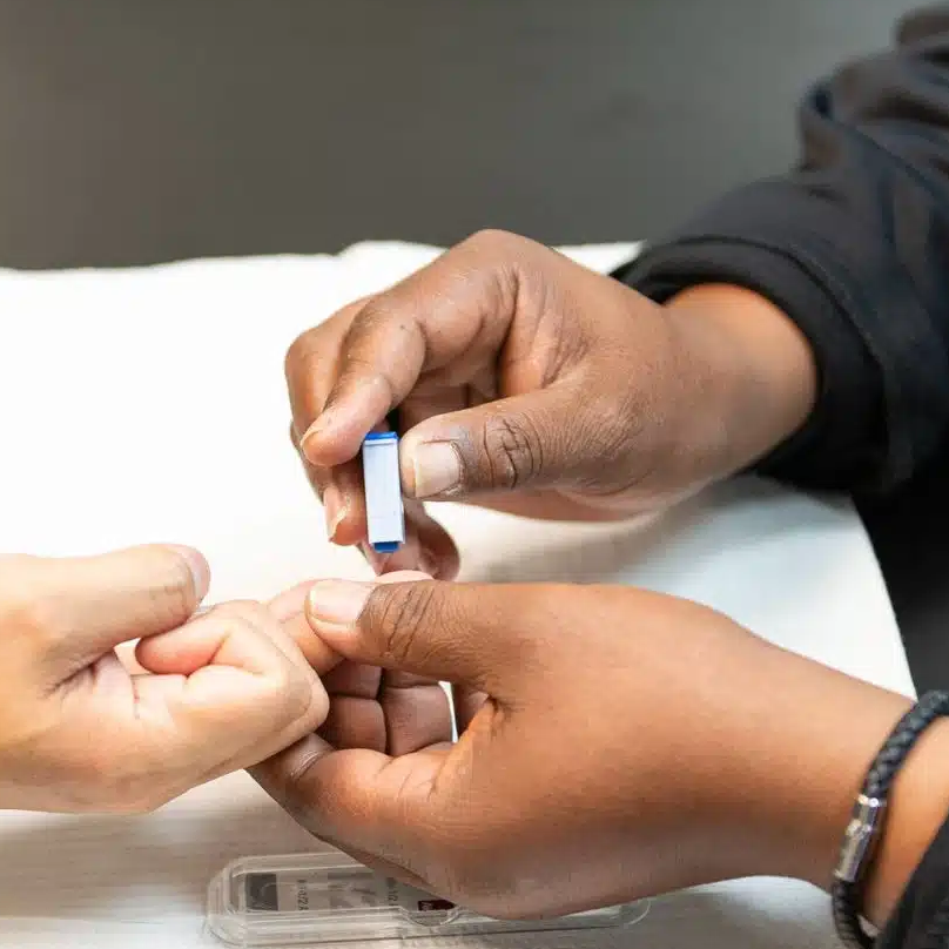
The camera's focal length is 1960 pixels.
distance camera to the braided black bracelet (millimetres)	450
distance camera to the clear plastic packaging (millimetres)	507
distance camera to the blue and white plastic device (millimetres)	508
distance camera to point (691, 446) (millimetres)	550
distance camera to point (571, 294) (millimetres)	536
